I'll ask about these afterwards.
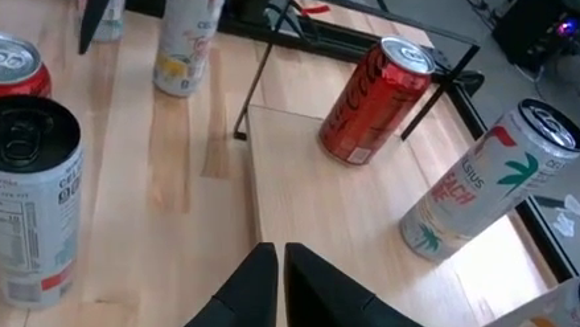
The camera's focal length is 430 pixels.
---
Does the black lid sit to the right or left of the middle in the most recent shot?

left

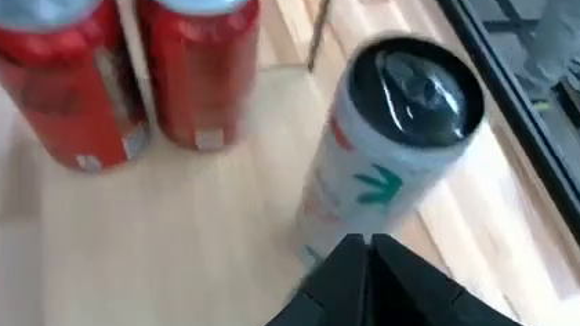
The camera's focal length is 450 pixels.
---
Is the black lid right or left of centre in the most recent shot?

right

